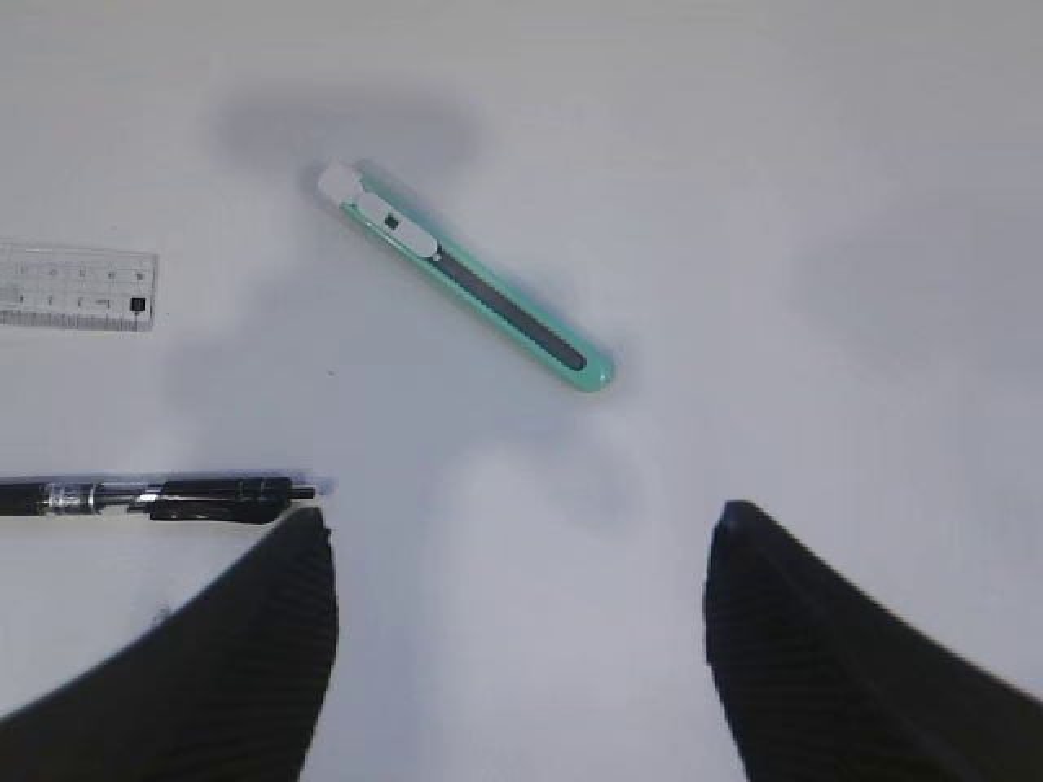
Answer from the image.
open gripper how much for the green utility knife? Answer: Approx. 1.5 cm.
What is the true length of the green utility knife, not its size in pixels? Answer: Approx. 12.9 cm.
